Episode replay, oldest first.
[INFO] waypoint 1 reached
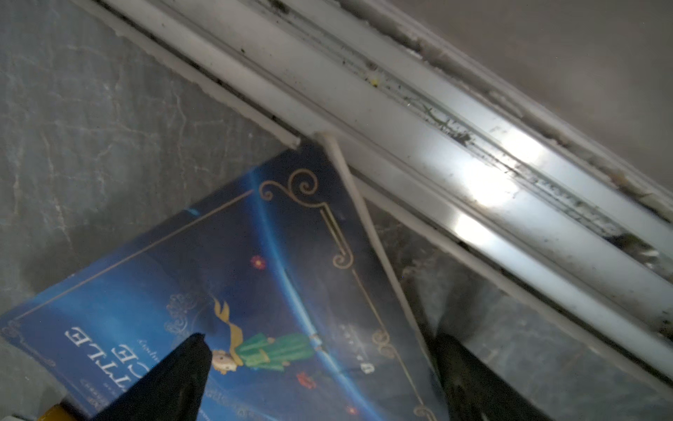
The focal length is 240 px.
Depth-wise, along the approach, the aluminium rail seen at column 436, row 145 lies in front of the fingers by 2.3 centimeters.
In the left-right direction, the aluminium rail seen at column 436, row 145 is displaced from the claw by 4.2 centimeters right.
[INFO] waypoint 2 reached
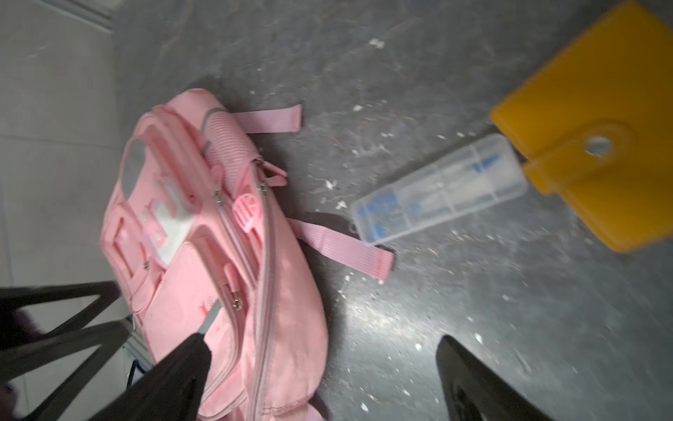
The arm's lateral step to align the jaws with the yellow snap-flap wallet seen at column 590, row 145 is 15.5 centimeters right.
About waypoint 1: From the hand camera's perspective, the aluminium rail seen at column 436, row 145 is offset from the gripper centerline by 6.9 centimeters up.
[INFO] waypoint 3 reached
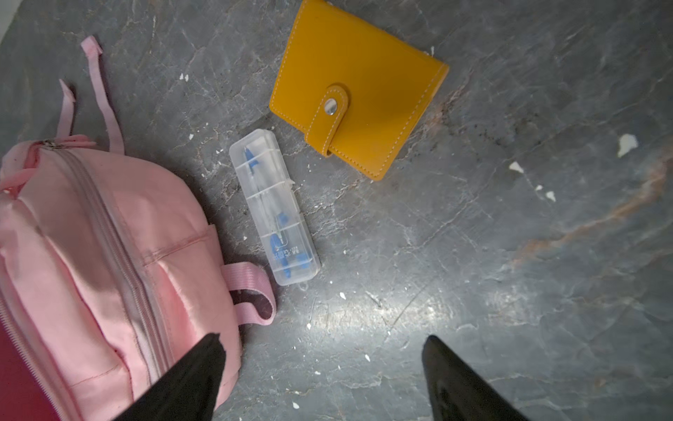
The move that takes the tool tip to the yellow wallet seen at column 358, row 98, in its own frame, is 2.6 centimeters right, 7.9 centimeters up and 10.8 centimeters forward.
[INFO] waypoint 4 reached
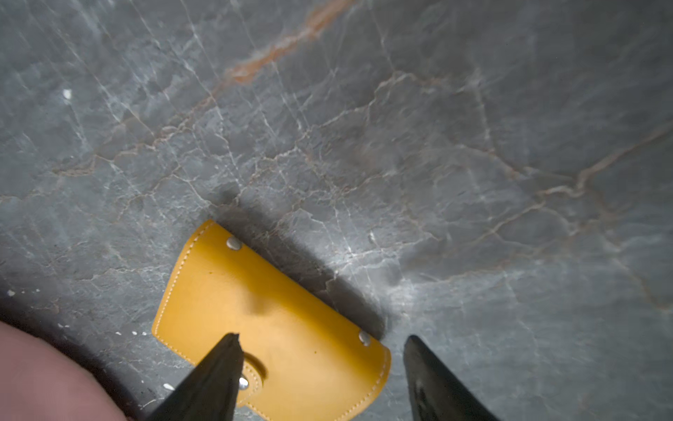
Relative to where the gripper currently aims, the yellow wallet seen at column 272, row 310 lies 2.1 centimeters left and 0.5 centimeters up.
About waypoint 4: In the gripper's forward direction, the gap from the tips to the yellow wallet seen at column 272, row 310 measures 1.3 centimeters.
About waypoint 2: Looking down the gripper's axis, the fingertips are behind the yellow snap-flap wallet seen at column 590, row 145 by 7.3 centimeters.
